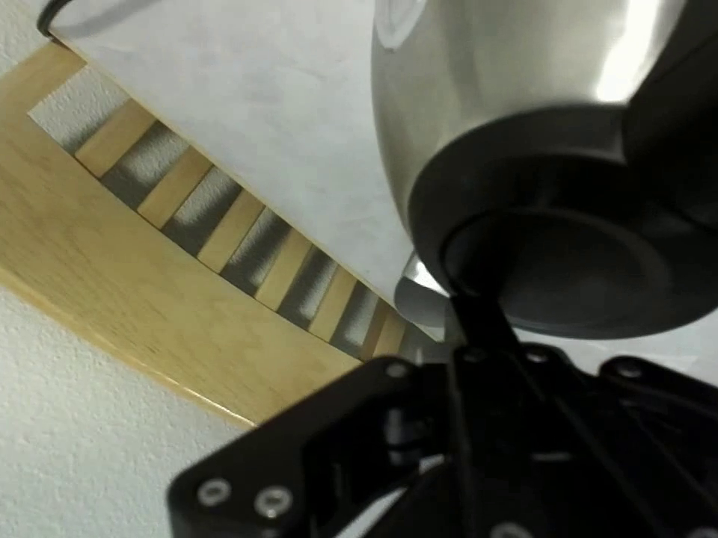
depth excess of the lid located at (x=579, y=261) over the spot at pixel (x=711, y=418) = 3.2 centimetres
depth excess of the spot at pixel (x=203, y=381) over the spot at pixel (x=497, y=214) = 35.3 centimetres
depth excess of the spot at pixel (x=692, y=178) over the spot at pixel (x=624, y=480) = 2.3 centimetres
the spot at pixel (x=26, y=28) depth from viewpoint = 47.5 centimetres
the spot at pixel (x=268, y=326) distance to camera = 53.8 centimetres
